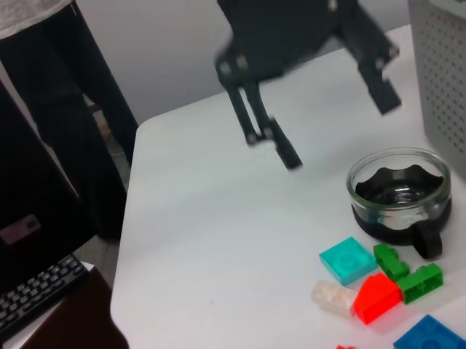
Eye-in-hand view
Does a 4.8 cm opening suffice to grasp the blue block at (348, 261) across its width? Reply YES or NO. YES.
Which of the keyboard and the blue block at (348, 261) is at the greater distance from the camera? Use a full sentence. Between the blue block at (348, 261) and the keyboard, the one that lies farther from the camera is the keyboard.
